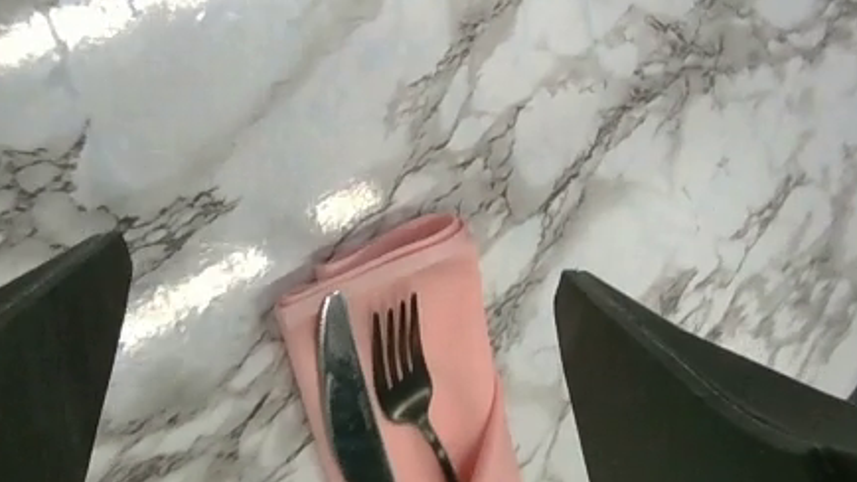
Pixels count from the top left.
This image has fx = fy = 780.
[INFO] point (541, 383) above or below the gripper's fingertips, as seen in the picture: below
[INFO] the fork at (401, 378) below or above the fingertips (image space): below
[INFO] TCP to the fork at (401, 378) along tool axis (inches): 2
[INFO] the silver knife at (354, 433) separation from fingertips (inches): 6
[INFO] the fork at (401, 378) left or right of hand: right
